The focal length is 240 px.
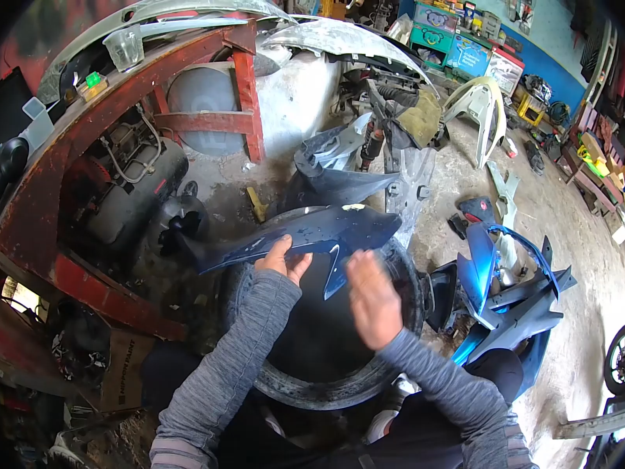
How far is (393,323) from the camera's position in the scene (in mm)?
328

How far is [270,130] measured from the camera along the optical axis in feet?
2.994

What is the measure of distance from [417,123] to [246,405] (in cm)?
82.7

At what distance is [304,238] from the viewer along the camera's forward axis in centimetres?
40.0

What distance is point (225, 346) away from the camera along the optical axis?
0.271 m

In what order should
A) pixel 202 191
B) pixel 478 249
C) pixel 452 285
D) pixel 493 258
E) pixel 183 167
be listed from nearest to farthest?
pixel 493 258
pixel 478 249
pixel 452 285
pixel 183 167
pixel 202 191

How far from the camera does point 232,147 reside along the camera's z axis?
0.989m

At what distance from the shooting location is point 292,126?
2.814 feet

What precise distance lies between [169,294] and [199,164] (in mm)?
612

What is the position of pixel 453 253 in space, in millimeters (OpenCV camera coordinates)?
(579, 75, 863)

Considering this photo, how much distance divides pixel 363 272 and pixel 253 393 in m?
0.412

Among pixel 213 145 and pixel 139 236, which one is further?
pixel 213 145

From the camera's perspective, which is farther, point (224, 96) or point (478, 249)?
point (224, 96)

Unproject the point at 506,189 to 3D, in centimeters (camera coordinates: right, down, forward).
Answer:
(110.7, -27.0, 102.2)

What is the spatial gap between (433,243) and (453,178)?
45.1cm

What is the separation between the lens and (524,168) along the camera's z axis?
1.203m

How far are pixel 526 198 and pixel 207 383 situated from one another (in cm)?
175.7

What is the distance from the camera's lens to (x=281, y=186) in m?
0.990

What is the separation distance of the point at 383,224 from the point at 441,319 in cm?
52.6

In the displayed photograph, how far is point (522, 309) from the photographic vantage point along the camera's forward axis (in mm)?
596

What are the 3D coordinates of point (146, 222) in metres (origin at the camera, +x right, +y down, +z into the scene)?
(-0.605, -0.050, 0.725)

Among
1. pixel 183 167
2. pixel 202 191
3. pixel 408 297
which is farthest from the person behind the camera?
pixel 202 191

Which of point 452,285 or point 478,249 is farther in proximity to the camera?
point 452,285
